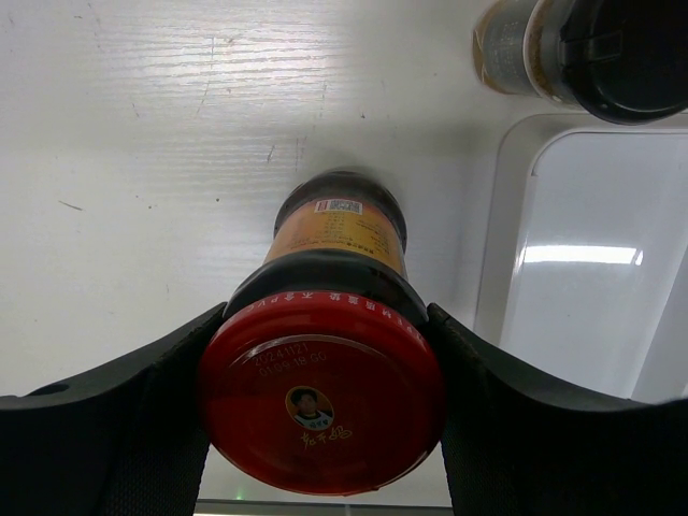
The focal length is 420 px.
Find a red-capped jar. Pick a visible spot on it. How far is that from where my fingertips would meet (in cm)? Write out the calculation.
Where the fingertips would meet: pixel (326, 309), depth ≈ 14.9 cm
Red-capped jar: pixel (320, 387), depth ≈ 10.1 cm
Forward = object depth − fingertip depth = 10.1 − 14.9 = -4.8 cm
Right of the fingertips ≈ 0.1 cm
Down from the fingertips ≈ 1.3 cm
Total distance = √(forward² + right² + down²) = √((-4.8)² + 0.1² + 1.3²) = 5.0 cm
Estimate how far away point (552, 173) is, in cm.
20.5
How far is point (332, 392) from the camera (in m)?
0.101
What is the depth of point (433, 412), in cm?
10.3
